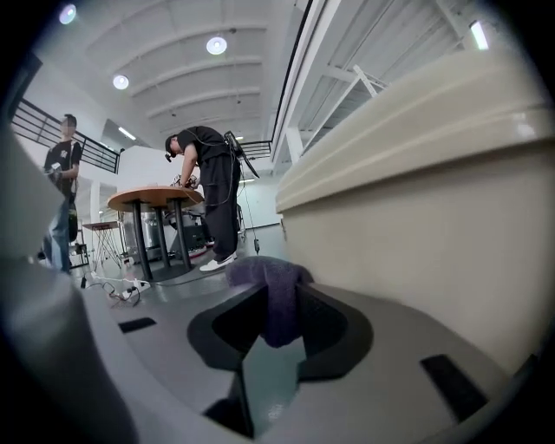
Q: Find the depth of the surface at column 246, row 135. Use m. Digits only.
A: 6.88
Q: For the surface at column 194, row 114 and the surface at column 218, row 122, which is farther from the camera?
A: surface at column 218, row 122
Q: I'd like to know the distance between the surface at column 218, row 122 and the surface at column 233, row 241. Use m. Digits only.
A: 7.11
